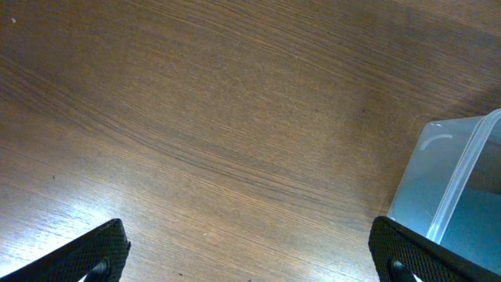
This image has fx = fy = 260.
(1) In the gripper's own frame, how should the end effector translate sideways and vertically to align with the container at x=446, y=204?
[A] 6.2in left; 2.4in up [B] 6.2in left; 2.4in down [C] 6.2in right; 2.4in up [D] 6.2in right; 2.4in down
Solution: [D]
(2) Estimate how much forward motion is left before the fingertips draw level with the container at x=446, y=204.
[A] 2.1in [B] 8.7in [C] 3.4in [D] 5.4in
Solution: [C]
